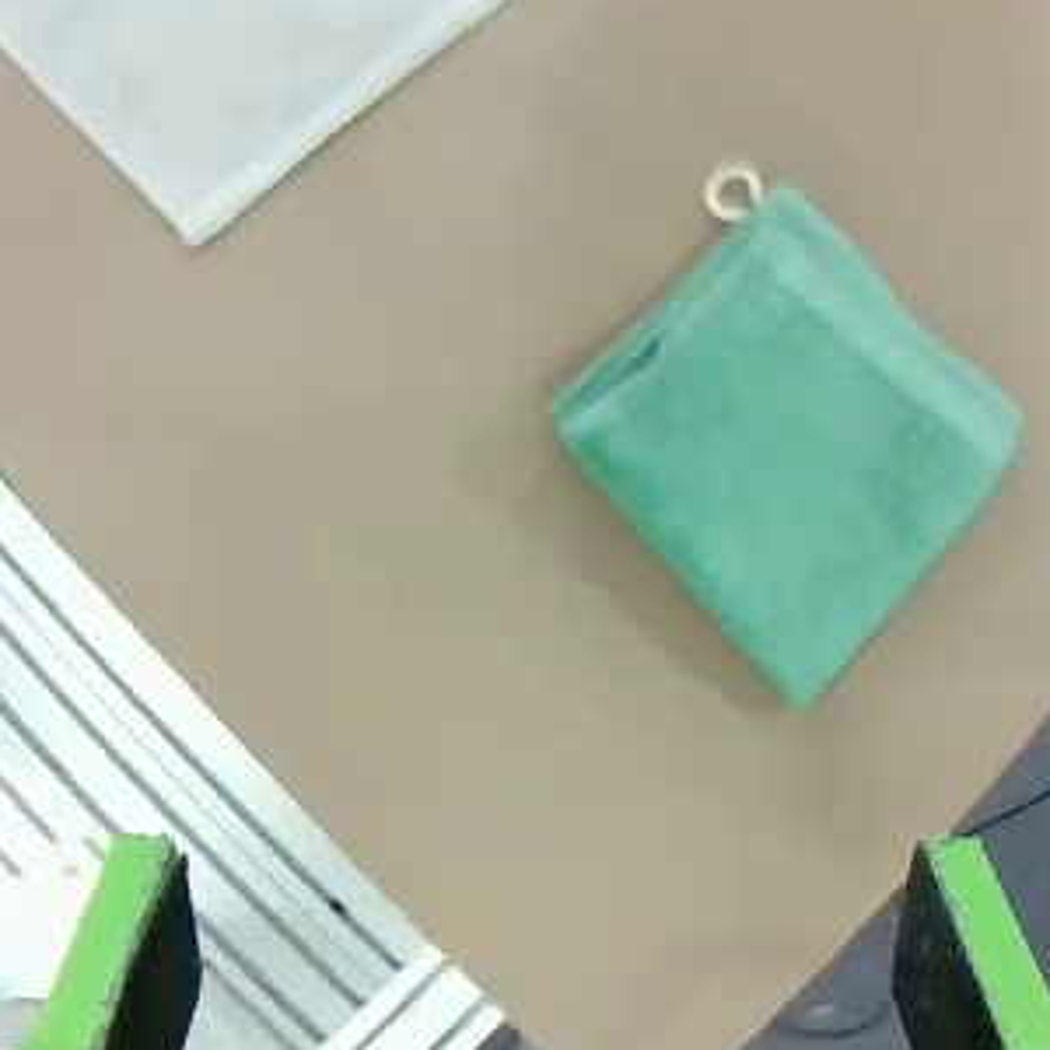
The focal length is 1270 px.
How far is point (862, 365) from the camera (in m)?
0.582
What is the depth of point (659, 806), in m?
0.560
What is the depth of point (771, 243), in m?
0.591
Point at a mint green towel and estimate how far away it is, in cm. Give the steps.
Position in the image: (782, 432)
Endpoints: (658, 310), (923, 575)
Size in pixels = sqrt((923 - 658)**2 + (575 - 310)**2) = 375 px
Real size ~ 17.2 cm
Depth = focal length * real size / size in pixels = 1270 * 17.2 / 375 = 58.3 cm
